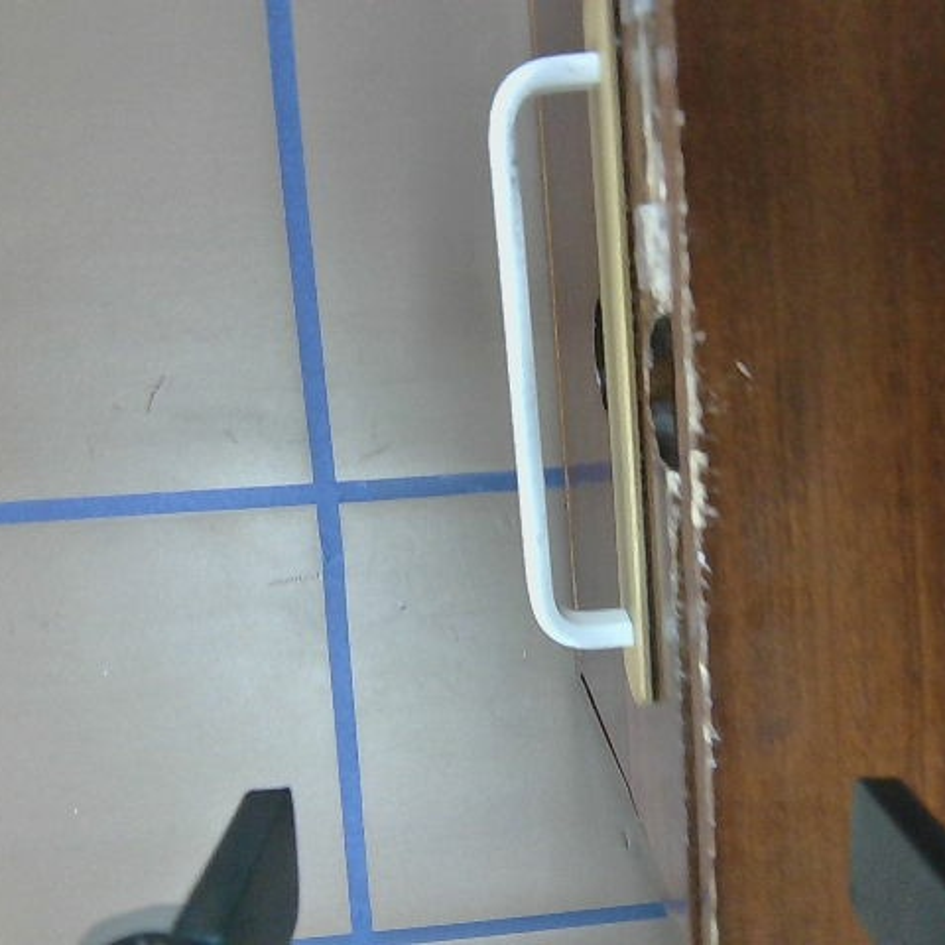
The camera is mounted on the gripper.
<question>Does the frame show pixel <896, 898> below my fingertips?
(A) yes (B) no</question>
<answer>(A) yes</answer>
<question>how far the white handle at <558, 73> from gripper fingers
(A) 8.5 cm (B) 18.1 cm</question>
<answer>(B) 18.1 cm</answer>
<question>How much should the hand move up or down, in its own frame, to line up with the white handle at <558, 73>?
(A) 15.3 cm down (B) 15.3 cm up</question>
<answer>(B) 15.3 cm up</answer>
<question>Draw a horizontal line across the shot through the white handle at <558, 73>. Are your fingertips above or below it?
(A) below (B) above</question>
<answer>(A) below</answer>
